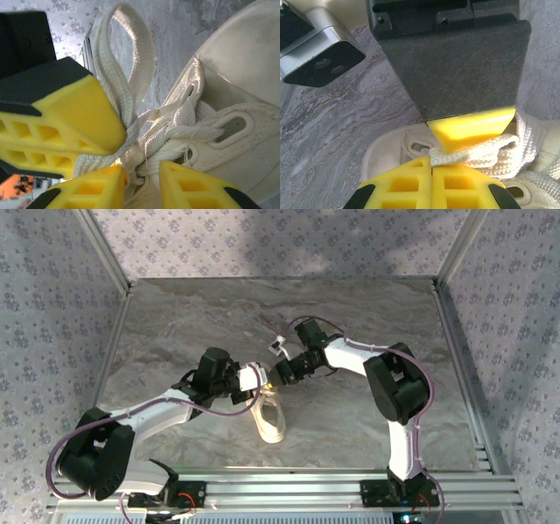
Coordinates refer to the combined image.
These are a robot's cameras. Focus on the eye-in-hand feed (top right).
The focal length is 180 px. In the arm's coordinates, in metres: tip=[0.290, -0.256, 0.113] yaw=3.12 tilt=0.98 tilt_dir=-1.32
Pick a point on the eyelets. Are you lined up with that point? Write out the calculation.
Eyelets: at (417, 147)
Going straight down, the gripper lands at: (470, 179)
Offset right in the image ≈ -0.028 m
Offset up in the image ≈ 0.021 m
Image right, in the arm's axes = (cos(yaw), sin(yaw)) = (cos(3.12), sin(3.12)) = (-1.000, 0.022)
Image up, in the arm's axes = (-sin(yaw), cos(yaw)) = (-0.022, -1.000)
Move = offset right × image right + offset up × image up = -0.028 × (-1.000, 0.022) + 0.021 × (-0.022, -1.000) = (0.028, -0.022) m
Target = tip + move = (0.290, -0.256) + (0.028, -0.022) = (0.318, -0.278) m
Length of the move = √(0.028² + (-0.022)²) = 0.036 m
Lined up (within 0.02 m)? 0.036 ≥ 0.02, so no
